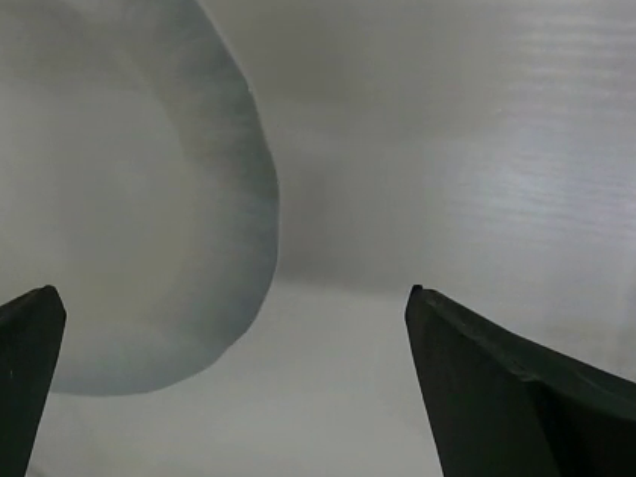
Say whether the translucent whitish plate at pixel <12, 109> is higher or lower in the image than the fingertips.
higher
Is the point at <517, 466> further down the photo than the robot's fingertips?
yes
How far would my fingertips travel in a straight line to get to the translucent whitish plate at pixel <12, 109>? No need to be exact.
about 11 centimetres
